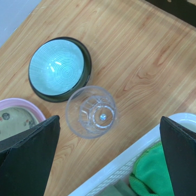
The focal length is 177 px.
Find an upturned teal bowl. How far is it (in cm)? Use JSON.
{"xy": [59, 68], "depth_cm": 37.7}
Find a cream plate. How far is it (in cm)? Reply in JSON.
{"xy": [7, 124], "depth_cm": 39.5}
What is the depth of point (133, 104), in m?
0.355
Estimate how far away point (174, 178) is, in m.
0.114
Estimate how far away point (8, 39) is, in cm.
45.5
